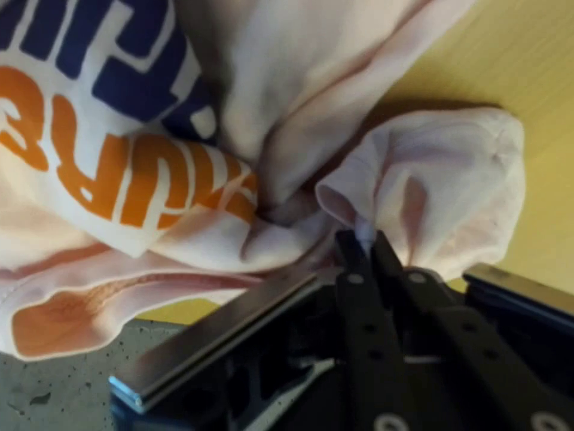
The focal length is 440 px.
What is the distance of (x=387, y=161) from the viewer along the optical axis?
16.8 centimetres

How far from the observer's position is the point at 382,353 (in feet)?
0.291

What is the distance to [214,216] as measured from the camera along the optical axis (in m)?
0.170

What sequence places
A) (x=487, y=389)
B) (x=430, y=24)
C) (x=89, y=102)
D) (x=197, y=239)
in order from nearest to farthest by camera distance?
(x=487, y=389) < (x=89, y=102) < (x=430, y=24) < (x=197, y=239)

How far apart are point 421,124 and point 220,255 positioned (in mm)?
93

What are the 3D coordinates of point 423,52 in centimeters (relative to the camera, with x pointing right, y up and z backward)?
(5.0, 6.0, -16.2)

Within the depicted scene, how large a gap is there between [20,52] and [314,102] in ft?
0.313

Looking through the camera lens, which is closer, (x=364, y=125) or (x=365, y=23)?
(x=365, y=23)

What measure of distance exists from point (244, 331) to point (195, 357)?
0.014m

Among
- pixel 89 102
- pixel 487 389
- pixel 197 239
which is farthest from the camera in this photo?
pixel 197 239

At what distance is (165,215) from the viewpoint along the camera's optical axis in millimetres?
155

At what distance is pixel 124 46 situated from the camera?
0.402 feet

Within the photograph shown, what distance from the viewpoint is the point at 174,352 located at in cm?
9.5

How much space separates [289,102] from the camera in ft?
0.539

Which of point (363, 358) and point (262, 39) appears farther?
point (262, 39)

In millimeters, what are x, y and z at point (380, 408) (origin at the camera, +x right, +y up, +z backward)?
(16, -32, -73)

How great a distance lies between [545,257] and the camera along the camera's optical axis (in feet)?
0.984

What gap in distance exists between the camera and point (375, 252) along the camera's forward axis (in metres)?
0.147

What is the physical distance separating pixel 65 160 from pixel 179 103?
41mm

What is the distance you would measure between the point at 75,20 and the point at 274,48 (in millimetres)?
61

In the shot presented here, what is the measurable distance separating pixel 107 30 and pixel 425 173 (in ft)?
0.371

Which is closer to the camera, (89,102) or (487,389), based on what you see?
(487,389)

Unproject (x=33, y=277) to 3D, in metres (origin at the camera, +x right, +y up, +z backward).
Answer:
(-0.107, -0.026, -0.186)
